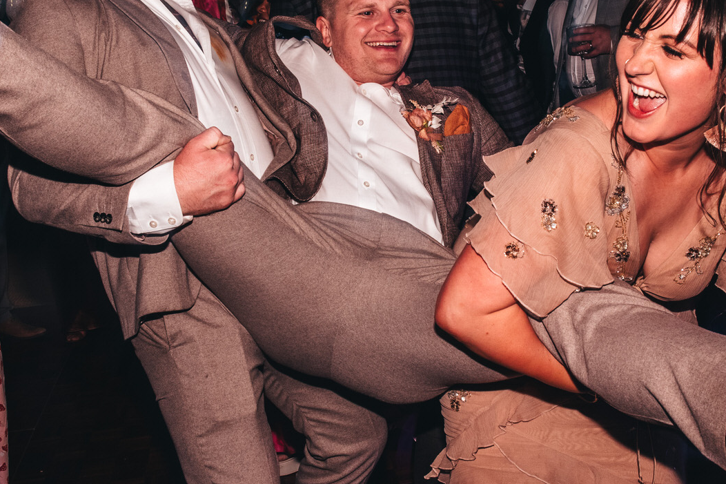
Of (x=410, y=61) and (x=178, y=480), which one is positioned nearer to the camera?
(x=410, y=61)

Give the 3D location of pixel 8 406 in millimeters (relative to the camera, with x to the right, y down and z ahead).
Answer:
(-1517, 696, 3256)

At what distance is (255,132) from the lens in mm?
1557

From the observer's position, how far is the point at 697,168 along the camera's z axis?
1.31 m

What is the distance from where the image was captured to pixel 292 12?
215cm

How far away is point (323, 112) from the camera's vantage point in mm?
1745

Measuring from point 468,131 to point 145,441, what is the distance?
5.88 ft

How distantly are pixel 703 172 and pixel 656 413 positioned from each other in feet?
1.98

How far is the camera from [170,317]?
144 cm

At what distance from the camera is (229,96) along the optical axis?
1.53 meters

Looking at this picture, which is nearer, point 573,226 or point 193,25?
point 573,226

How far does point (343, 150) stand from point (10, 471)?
187 cm

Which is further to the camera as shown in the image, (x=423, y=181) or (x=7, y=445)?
(x=7, y=445)

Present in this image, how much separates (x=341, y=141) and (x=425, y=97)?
293 mm

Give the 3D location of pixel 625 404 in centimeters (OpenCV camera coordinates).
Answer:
(35, 21, 94)

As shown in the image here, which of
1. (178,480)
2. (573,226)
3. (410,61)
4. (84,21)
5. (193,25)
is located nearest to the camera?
(573,226)

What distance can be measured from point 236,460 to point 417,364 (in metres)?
0.43

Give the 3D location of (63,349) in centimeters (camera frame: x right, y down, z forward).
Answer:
(-149, 53, 373)

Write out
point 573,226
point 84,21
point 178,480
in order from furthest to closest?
point 178,480
point 84,21
point 573,226

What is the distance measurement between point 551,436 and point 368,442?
54 centimetres

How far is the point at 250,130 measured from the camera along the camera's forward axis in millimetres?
1540

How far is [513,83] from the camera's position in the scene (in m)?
2.32

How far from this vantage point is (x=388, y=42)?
1788mm
